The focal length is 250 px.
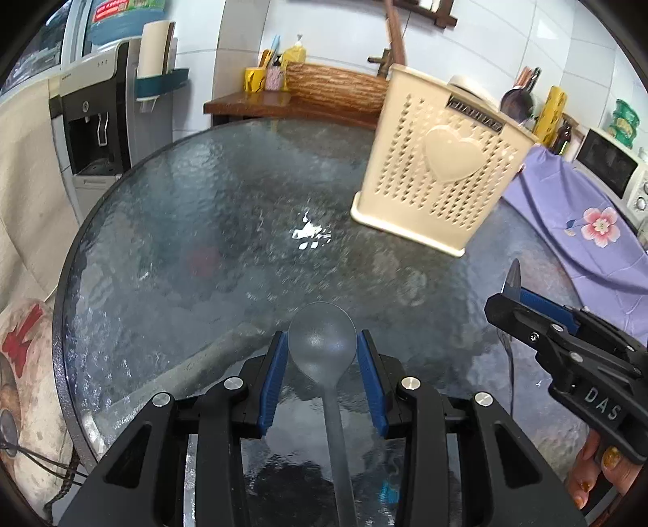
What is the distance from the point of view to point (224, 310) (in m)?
0.15

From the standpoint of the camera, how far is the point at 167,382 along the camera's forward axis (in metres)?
0.11

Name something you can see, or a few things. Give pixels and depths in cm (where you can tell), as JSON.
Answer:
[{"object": "cream perforated utensil holder", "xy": [438, 162], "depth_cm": 18.2}, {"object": "water dispenser", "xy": [97, 122]}, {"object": "purple flowered cloth", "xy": [567, 211]}, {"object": "round glass table", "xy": [203, 203]}, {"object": "grey translucent plastic spoon", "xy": [324, 365], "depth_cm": 12.5}, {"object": "microwave", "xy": [612, 162]}]

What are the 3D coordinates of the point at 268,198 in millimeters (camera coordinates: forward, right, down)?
(249, -58, -77)

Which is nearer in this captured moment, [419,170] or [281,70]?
[419,170]

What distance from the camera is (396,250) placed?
0.757 feet

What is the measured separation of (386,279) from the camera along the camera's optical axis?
0.663 feet

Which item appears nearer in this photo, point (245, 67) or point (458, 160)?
point (458, 160)

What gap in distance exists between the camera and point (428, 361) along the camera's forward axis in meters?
0.16

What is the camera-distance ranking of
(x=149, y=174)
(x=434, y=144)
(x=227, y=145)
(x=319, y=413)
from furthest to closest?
(x=227, y=145) → (x=149, y=174) → (x=434, y=144) → (x=319, y=413)

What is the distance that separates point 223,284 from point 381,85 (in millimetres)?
726

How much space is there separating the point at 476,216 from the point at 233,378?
24.5cm

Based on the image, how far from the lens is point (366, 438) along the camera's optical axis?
0.12m

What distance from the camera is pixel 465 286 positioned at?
219mm

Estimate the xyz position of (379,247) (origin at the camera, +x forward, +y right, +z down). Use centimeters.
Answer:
(22.9, 5.2, -2.4)

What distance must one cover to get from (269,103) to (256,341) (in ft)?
2.41

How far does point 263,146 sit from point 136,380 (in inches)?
14.11

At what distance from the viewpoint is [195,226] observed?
0.20 metres
